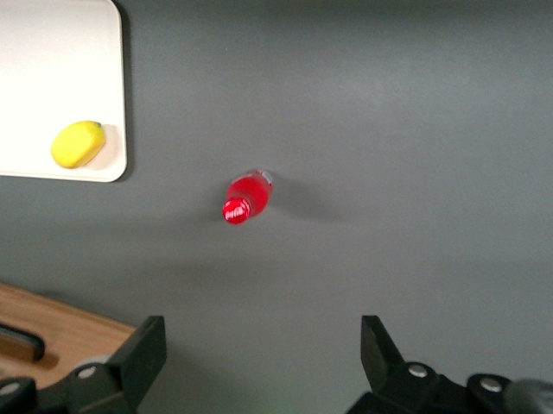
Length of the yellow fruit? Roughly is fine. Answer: 8 cm
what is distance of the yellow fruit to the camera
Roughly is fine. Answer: 47 cm
